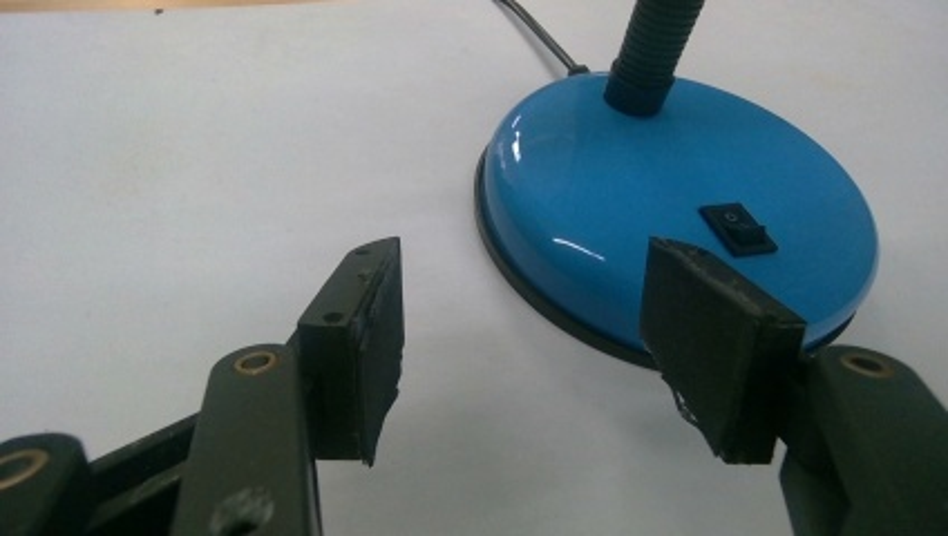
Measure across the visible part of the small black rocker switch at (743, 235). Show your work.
Actual size ≈ 2.0 cm
Endpoints: (718, 205), (758, 253)
Size in the image = √((758 − 718)² + (253 − 205)²) = 62 px
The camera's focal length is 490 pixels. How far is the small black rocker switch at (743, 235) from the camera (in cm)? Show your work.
Distance from the camera = focal length × actual size ÷ size in the image = 490 × 2.0 ÷ 62 = 15.8 cm
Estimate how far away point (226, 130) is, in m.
0.201
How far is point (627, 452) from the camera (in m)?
0.129
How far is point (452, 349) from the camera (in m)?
0.145
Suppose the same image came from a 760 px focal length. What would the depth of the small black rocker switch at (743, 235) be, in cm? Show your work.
Distance from the camera = focal length × actual size ÷ size in the image = 760 × 2.0 ÷ 62 = 24.5 cm
